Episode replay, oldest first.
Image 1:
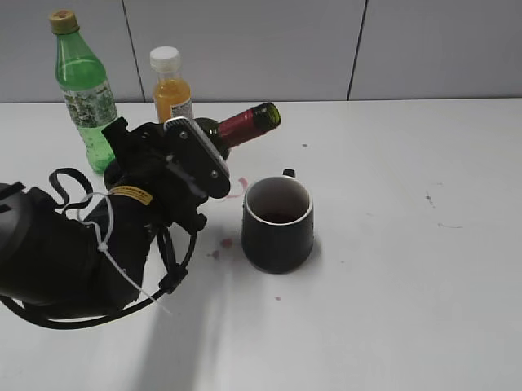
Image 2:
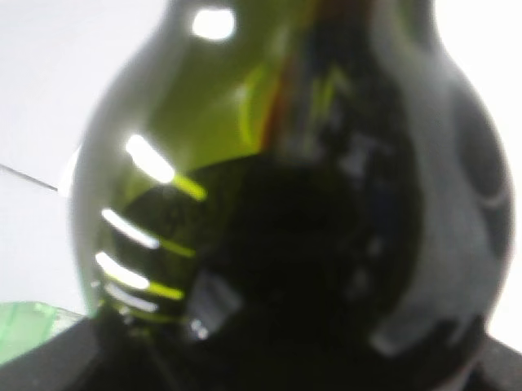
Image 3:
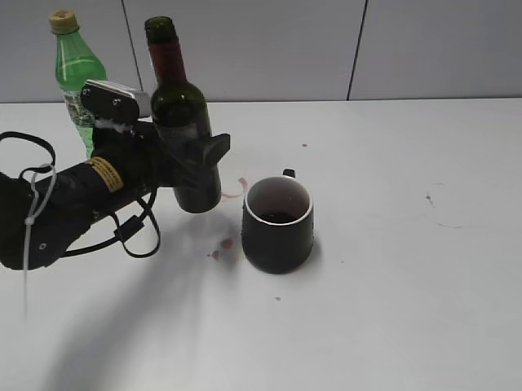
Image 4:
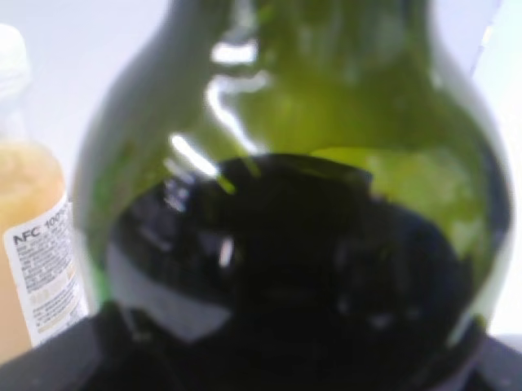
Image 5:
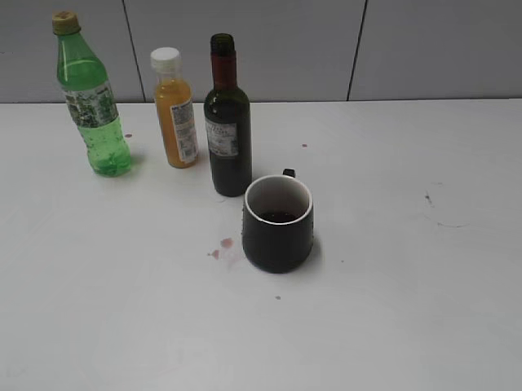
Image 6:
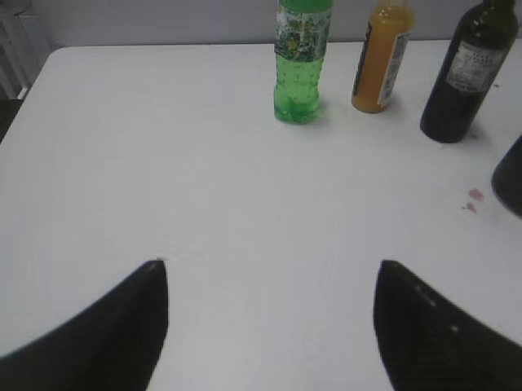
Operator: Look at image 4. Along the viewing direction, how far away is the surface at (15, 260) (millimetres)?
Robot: Approximately 153 mm.
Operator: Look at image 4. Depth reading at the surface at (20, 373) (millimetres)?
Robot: Approximately 64 mm.
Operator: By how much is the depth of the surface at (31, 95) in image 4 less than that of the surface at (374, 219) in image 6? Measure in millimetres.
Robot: 108 mm.
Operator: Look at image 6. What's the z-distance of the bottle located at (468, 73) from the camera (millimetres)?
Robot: Approximately 426 mm.
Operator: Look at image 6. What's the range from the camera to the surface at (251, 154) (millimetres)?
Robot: Approximately 493 mm.
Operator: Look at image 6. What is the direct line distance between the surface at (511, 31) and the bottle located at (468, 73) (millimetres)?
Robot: Approximately 52 mm.
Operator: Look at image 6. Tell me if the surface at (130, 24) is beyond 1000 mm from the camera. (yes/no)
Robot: No.
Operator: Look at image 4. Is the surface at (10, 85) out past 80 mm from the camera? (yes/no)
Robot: Yes.
